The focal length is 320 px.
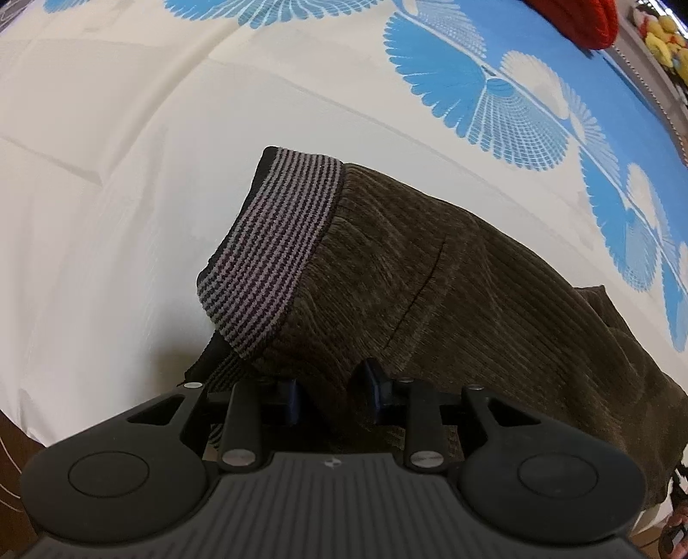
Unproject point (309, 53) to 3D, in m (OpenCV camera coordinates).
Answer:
(-0.026, -0.213, 0.229)

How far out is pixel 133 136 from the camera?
183mm

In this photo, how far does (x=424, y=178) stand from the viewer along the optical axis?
23.7 cm

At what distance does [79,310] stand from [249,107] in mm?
191

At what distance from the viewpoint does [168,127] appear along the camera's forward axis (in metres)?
0.191

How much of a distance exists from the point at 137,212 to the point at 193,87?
11.4cm

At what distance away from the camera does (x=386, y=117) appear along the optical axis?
9.36 inches

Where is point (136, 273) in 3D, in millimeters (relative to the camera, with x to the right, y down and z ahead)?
(-129, -10, 175)

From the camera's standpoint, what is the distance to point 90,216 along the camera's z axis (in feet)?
0.558

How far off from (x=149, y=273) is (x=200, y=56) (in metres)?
0.195

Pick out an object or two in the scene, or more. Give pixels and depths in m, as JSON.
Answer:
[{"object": "bed", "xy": [107, 193], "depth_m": 0.175}]

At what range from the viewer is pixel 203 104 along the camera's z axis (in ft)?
0.656

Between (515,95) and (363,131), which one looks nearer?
(363,131)

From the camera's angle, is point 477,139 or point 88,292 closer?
point 88,292

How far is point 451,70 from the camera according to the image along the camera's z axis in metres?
0.272

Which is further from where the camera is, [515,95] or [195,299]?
[515,95]

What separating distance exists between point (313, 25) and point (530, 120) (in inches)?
10.65

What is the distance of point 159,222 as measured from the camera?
0.183 m
